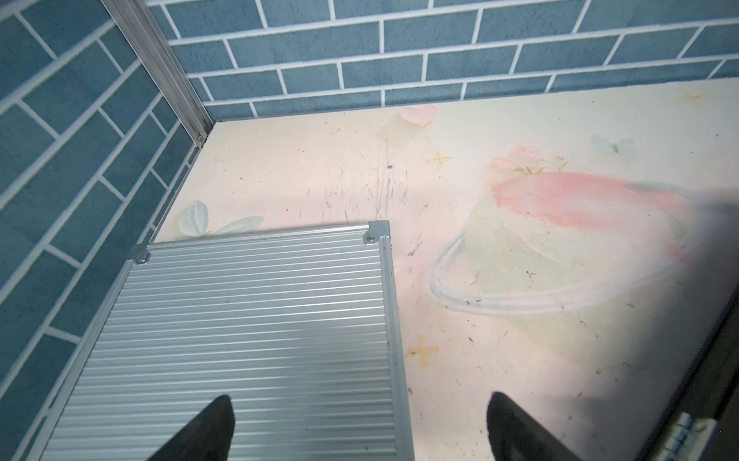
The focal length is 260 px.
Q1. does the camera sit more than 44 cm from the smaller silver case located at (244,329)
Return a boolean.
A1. false

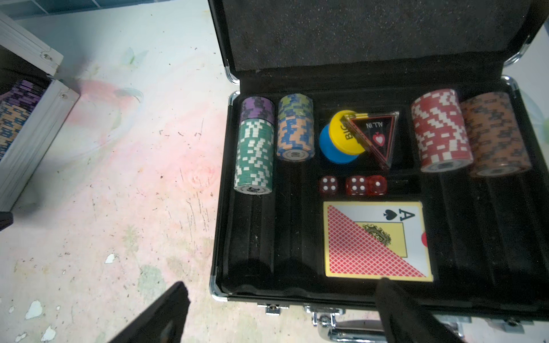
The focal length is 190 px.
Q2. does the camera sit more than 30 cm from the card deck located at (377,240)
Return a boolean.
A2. false

